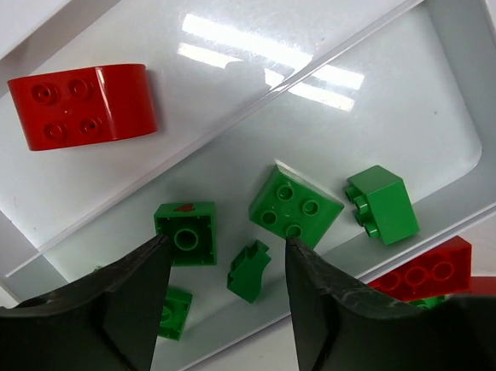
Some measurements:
1. How much left-right adjustment before the fingers are lined up with the green brick near (289,206) (inches)?
right by 1.3 in
2. In image terms, is the green lego near (378,194) left of the end effector? (Y/N)
N
